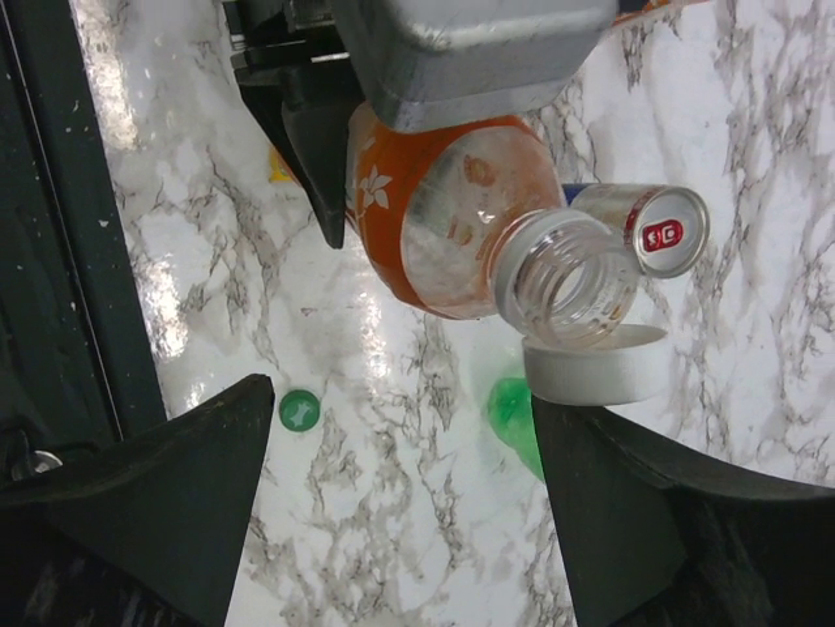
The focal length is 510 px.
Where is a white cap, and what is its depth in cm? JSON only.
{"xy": [624, 369], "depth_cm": 10.4}
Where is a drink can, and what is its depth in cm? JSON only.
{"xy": [662, 221], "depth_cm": 28.0}
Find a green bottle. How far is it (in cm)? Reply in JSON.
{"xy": [509, 405], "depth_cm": 40.7}
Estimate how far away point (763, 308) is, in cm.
49.1
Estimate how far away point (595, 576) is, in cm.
9.5
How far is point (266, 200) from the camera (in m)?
0.35
